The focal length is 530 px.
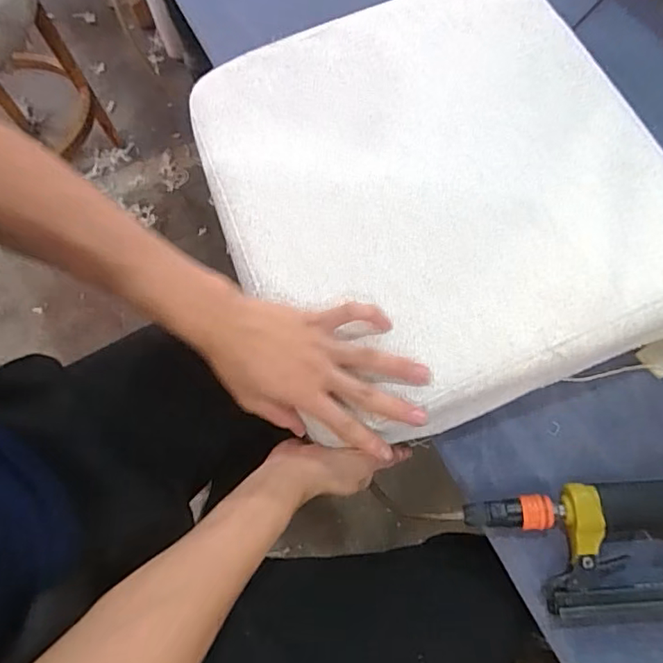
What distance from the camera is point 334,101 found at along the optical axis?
0.557 meters

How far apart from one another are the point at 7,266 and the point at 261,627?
144.6 cm

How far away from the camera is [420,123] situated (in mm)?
534

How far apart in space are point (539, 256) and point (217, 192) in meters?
0.315

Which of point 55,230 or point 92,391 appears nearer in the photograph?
point 55,230

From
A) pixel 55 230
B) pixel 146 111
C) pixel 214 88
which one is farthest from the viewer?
pixel 146 111

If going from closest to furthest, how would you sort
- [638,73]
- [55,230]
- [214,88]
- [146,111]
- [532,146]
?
[55,230]
[532,146]
[214,88]
[638,73]
[146,111]

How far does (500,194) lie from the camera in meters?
0.497

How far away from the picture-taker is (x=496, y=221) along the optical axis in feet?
1.593

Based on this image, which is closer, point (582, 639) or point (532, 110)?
point (582, 639)

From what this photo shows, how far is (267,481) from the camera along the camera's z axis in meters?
0.478

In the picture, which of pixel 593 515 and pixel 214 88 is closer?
pixel 593 515

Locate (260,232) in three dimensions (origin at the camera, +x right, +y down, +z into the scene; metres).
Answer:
(-0.065, -0.095, 0.508)

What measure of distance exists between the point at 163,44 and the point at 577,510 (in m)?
1.934

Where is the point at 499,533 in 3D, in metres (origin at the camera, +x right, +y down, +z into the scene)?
(0.155, 0.184, 0.473)

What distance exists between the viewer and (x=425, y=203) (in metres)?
0.499

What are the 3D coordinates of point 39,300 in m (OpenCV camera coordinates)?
(-0.751, -0.082, 1.441)

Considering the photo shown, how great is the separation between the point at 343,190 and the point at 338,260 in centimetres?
7.6

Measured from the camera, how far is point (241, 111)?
1.854 feet

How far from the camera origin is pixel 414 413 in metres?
0.435

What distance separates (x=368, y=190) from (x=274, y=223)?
0.317ft

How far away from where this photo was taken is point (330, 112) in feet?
1.805

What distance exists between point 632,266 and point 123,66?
1.856m
